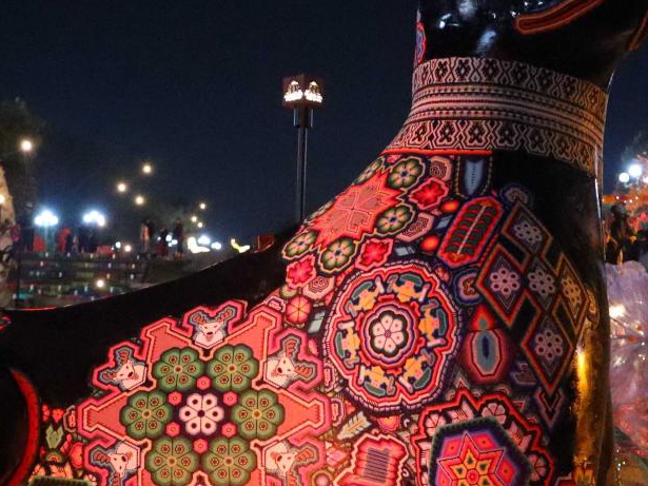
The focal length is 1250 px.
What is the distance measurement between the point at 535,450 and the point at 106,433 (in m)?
0.89

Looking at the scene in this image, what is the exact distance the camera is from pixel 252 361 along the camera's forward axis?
2.59 metres

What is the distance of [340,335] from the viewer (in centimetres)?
252

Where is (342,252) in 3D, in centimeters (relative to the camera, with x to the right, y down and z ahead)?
(4, 2, 261)

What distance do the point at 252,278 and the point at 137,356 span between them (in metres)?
0.30

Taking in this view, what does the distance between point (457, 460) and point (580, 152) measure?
2.58 feet

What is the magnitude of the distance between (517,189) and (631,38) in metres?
0.47

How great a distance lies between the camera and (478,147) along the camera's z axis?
2.67 meters

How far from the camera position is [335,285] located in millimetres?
2583

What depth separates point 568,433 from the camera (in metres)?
2.38

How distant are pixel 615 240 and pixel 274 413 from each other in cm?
1252

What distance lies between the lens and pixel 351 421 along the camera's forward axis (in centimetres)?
250

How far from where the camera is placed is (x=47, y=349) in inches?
106

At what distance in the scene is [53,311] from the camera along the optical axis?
2.84m

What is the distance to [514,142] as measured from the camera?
2673mm

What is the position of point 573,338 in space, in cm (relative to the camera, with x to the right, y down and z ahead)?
(49, 19, 246)

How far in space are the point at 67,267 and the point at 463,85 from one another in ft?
96.0

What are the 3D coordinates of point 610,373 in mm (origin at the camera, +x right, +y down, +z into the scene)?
(659, 301, 2910)
